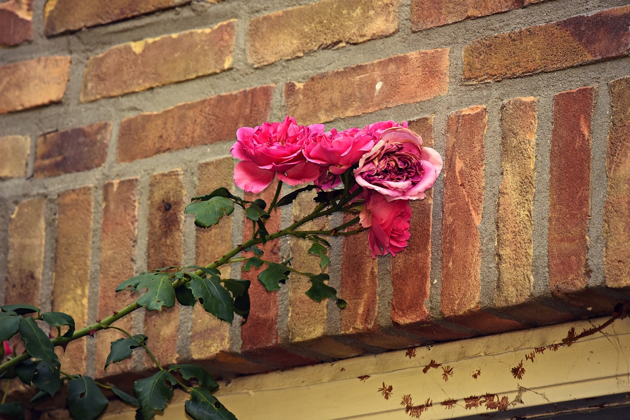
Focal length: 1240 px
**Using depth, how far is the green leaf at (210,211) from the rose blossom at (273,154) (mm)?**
Best guess: 82 millimetres.

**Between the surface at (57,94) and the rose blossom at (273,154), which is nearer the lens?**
The rose blossom at (273,154).

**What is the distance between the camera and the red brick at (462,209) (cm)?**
The red brick at (462,209) sits about 124.9 centimetres away.

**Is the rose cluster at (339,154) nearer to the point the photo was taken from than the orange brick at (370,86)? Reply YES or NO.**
YES

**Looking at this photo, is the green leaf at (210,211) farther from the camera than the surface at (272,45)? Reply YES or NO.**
NO

